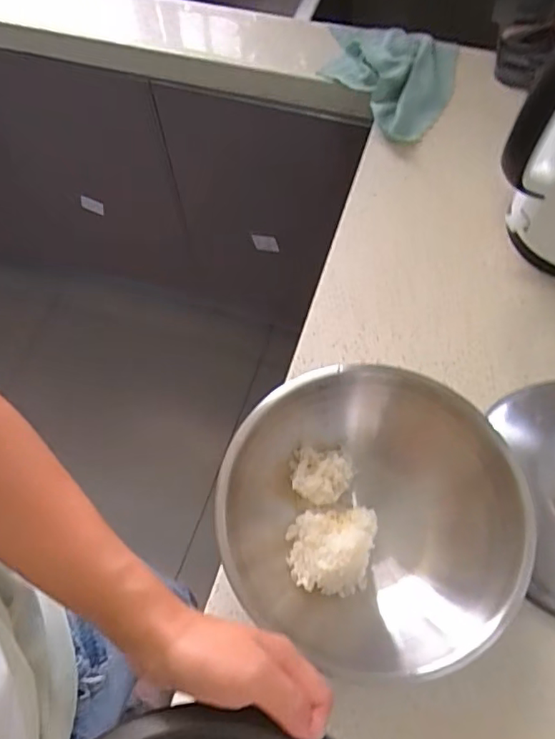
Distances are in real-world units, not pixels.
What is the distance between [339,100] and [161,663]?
711 mm

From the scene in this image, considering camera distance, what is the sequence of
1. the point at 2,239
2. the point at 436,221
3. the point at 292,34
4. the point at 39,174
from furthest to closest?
1. the point at 2,239
2. the point at 39,174
3. the point at 292,34
4. the point at 436,221

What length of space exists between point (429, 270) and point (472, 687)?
38.1 cm

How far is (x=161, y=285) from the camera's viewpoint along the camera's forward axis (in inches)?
58.57

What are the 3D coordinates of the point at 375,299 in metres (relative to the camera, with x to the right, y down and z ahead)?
(0.098, -0.071, 0.552)

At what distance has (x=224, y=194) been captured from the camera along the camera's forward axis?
3.927 feet

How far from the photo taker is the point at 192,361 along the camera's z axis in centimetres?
163.7

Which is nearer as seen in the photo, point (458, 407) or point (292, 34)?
point (458, 407)

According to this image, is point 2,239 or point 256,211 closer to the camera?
point 256,211

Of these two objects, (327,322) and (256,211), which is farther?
(256,211)

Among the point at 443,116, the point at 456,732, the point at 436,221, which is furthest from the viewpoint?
the point at 443,116

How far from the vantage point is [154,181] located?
3.808ft

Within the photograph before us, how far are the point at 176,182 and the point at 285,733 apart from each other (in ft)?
3.54

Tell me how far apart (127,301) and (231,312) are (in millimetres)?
289

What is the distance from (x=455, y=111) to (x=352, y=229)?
237 millimetres

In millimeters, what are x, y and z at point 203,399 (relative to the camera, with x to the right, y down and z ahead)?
(-227, 91, 1692)

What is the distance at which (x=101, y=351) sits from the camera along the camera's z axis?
5.335ft

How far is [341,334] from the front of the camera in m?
0.54

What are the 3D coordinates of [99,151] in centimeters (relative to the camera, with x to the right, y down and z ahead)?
(-34.8, -42.7, 107.7)

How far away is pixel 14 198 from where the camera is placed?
1.28m

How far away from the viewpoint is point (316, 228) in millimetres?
1285

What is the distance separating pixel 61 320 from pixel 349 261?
1.21 metres

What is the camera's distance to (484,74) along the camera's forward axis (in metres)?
0.71
